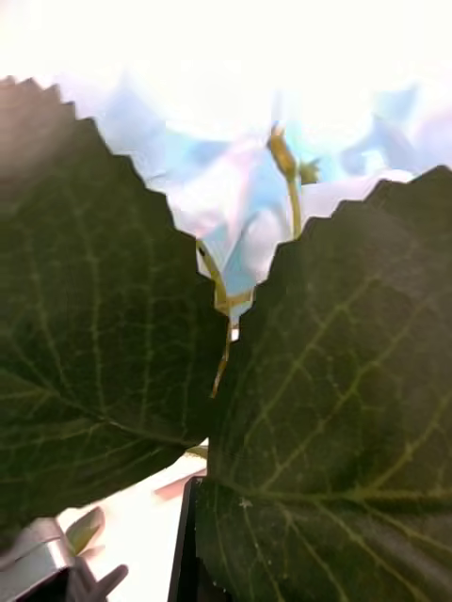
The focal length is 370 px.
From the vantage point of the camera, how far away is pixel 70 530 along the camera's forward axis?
533mm

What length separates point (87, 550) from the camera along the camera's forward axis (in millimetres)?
509

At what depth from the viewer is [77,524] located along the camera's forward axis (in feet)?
1.786

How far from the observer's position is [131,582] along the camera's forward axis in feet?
1.476
